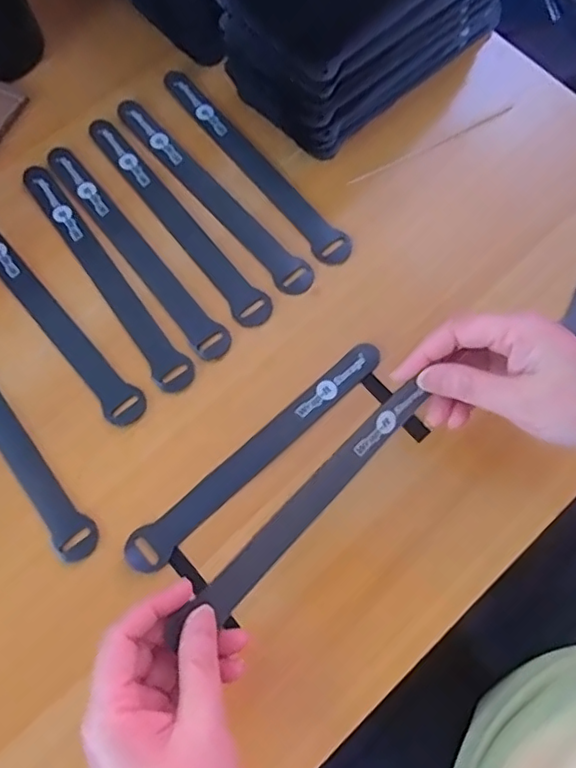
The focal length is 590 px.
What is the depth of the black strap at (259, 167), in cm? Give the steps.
Edge pixels: (164, 80), (345, 261)
Actual span ~ 18.3 cm
Span in pixels = sqrt((345 - 164)**2 + (261 - 80)**2) = 256 px
Depth = focal length * actual span / span in pixels = 590 * 18.3 / 256 = 42.2 cm
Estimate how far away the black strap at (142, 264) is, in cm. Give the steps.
Edge pixels: (48, 154), (223, 355)
Actual span ~ 18.1 cm
Span in pixels = sqrt((223 - 48)**2 + (355 - 154)**2) = 267 px
Depth = focal length * actual span / span in pixels = 590 * 18.1 / 267 = 40.0 cm
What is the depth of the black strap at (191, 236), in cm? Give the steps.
Edge pixels: (89, 128), (264, 322)
Actual span ~ 18.1 cm
Span in pixels = sqrt((264 - 89)**2 + (322 - 128)**2) = 261 px
Depth = focal length * actual span / span in pixels = 590 * 18.1 / 261 = 40.9 cm
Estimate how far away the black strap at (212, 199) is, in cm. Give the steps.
Edge pixels: (121, 103), (307, 290)
Actual span ~ 18.4 cm
Span in pixels = sqrt((307 - 121)**2 + (290 - 103)**2) = 264 px
Depth = focal length * actual span / span in pixels = 590 * 18.4 / 264 = 41.1 cm
